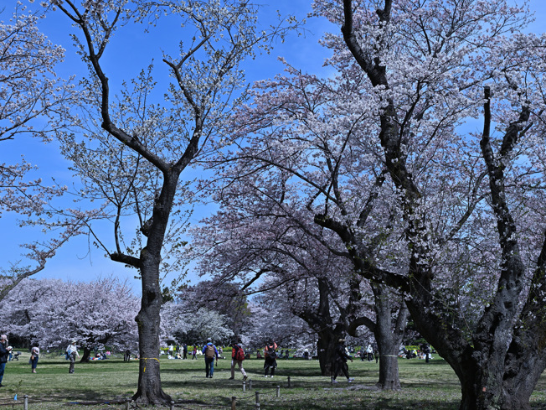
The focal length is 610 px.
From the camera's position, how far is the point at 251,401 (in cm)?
1629

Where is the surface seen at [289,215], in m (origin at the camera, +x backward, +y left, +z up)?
(-17.79, -0.48, -0.29)

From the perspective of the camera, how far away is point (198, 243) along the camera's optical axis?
25034mm

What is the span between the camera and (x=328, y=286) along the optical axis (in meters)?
25.5

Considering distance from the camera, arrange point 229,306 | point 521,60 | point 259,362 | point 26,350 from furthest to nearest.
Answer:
point 26,350 > point 259,362 > point 229,306 > point 521,60

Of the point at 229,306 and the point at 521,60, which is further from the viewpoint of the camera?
the point at 229,306

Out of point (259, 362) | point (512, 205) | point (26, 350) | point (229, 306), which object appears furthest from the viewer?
point (26, 350)

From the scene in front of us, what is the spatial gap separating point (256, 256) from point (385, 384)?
653cm

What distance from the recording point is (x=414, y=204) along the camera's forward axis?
43.7ft

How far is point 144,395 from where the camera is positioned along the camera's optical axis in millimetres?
14629

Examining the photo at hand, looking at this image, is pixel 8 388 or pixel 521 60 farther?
pixel 8 388

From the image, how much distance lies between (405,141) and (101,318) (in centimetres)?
4391

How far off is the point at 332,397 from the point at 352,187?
8279 millimetres

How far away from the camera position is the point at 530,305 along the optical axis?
1306 cm

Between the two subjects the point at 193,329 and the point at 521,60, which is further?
the point at 193,329

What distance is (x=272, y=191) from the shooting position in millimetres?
21497

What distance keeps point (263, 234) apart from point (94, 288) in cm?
3596

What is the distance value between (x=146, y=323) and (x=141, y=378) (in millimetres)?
1309

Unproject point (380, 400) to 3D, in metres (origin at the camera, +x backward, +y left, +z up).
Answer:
(-16.43, -2.88, -5.22)

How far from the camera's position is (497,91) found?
46.2 ft

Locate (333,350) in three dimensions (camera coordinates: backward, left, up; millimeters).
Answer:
(-30266, -3001, -7144)

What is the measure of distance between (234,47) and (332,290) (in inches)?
454

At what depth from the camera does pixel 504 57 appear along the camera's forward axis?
595 inches
